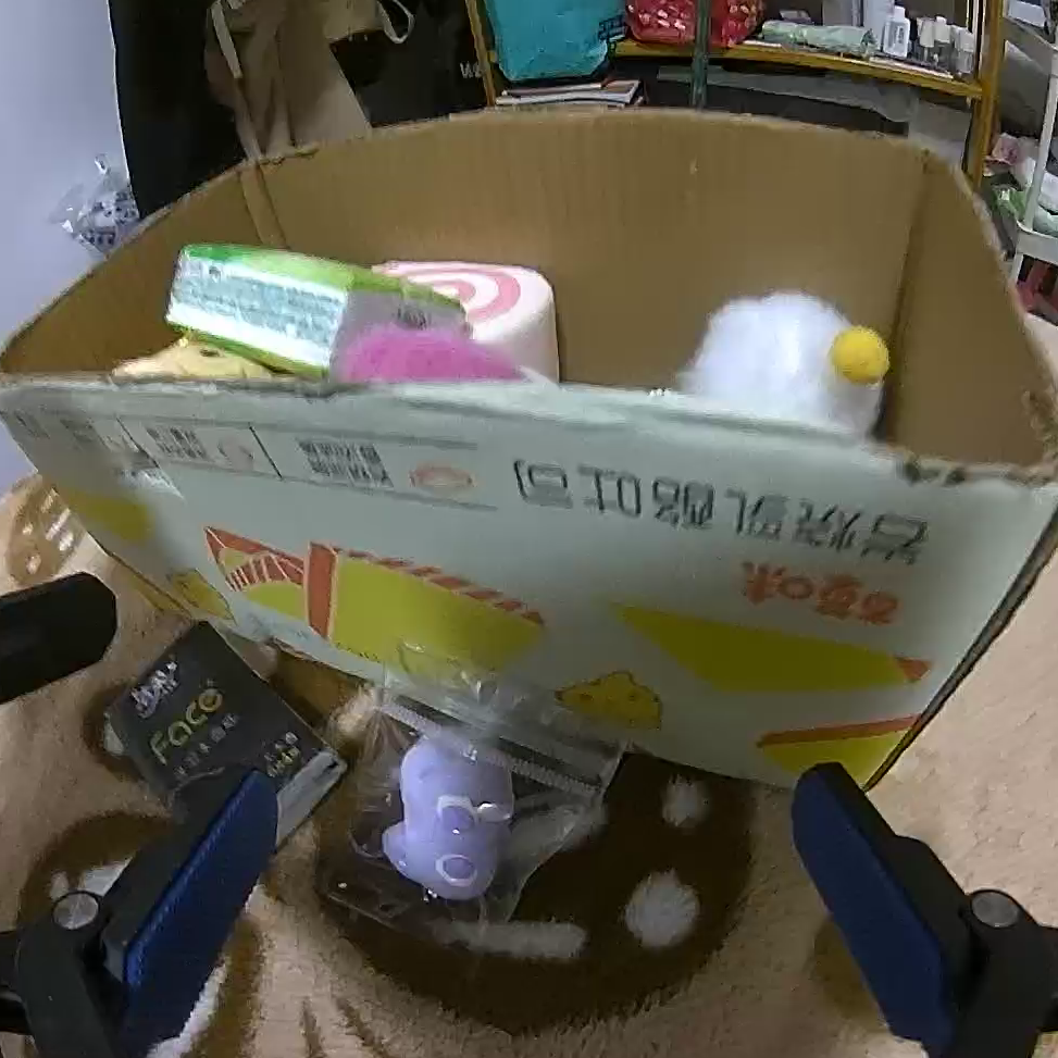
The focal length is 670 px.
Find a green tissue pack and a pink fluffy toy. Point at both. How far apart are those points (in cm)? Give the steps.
Green tissue pack: pixel (262, 302), depth ~ 15.3 cm
Pink fluffy toy: pixel (420, 357), depth ~ 12.0 cm
Difference across the image ~ 5.8 cm
Depth difference = 15.3 - 12.0 = 3.3 cm
Total distance = sqrt(difference across the image**2 + depth difference**2) = sqrt(5.8**2 + 3.3**2) = 6.7 cm
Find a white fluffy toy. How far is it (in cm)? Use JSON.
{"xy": [789, 357], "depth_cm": 17.1}
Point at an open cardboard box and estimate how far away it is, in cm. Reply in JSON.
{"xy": [539, 536], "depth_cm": 10.1}
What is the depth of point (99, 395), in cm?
10.9
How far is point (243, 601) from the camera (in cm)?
17.5
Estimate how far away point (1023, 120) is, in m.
0.540
